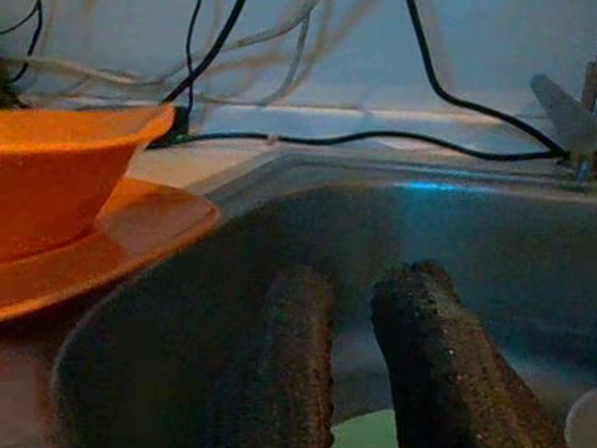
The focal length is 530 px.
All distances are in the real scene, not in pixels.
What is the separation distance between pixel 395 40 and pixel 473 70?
77 mm

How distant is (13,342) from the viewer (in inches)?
7.89

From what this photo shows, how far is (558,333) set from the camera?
41.1 centimetres

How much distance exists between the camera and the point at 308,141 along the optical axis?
539mm

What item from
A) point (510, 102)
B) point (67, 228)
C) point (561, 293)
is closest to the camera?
point (67, 228)

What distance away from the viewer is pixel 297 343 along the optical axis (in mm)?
71

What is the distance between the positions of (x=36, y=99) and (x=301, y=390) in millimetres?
716

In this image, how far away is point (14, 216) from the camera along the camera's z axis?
23.3 centimetres

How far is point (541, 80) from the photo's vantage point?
0.39 m

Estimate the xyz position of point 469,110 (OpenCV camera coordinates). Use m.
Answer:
(0.158, -0.104, 0.483)

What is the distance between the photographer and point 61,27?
0.63 m

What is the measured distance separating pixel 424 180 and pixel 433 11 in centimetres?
15.8

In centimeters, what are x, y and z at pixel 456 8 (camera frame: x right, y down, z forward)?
(13.8, -18.7, 45.8)

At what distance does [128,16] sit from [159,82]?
7.4 cm

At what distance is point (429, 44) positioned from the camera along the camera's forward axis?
478 mm

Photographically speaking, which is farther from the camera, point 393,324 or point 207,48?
point 207,48

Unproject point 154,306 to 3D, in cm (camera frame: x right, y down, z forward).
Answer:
(-7.3, 4.2, 26.9)

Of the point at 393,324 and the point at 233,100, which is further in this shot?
the point at 233,100

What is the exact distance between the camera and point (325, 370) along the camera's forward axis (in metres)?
0.07

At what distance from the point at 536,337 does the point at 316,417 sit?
414 mm

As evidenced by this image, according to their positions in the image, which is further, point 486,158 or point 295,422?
point 486,158

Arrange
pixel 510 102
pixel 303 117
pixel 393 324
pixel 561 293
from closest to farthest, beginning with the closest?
1. pixel 393 324
2. pixel 561 293
3. pixel 510 102
4. pixel 303 117

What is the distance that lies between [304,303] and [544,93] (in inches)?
14.93
